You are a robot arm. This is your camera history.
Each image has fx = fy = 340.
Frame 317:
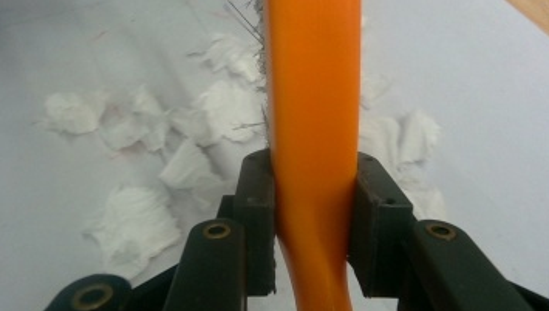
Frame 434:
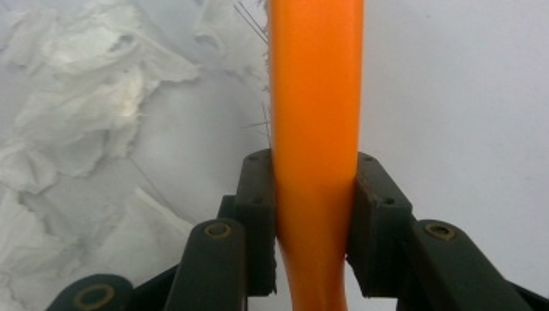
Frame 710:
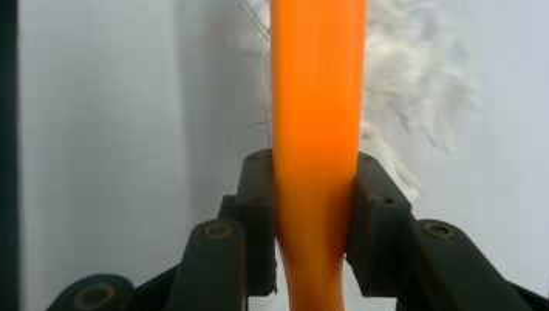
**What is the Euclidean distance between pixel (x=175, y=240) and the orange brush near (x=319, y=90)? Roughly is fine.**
The distance is about 13 centimetres.

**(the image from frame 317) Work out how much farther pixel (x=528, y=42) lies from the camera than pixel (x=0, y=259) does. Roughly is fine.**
Roughly 13 centimetres farther from the camera.

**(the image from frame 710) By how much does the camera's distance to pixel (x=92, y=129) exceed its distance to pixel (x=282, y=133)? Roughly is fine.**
Depth difference is 9 centimetres.

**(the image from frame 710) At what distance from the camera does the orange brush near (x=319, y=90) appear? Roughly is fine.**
The camera is 8 centimetres from the orange brush near (x=319, y=90).

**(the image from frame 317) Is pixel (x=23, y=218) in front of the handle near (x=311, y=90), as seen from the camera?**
no

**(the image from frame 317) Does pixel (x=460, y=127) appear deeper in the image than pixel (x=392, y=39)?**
no

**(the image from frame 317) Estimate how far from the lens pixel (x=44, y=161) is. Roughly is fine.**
About 22 centimetres.

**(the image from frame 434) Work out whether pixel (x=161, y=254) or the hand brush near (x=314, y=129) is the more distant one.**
Farther: pixel (x=161, y=254)

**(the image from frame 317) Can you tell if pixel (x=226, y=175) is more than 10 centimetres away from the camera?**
yes

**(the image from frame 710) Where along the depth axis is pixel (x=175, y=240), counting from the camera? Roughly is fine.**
The depth is 18 centimetres.

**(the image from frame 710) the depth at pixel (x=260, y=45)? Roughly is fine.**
I'd say 19 centimetres.

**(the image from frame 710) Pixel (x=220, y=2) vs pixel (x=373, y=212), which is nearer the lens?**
Pixel (x=373, y=212) is nearer.

